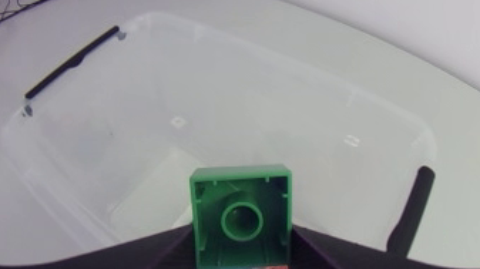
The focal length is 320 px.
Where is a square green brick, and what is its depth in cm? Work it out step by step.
Pixel: (240, 194)
Endpoints: (194, 219), (289, 215)
Apparent size = √((289 − 194)² + (219 − 215)²) = 95 px
Actual size ≈ 3.2 cm
Distance from the camera = focal length × actual size ÷ apparent size = 320 × 3.2 ÷ 95 = 10.8 cm
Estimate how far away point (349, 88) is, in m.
0.22
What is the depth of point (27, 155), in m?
0.20
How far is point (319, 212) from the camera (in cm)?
33.6
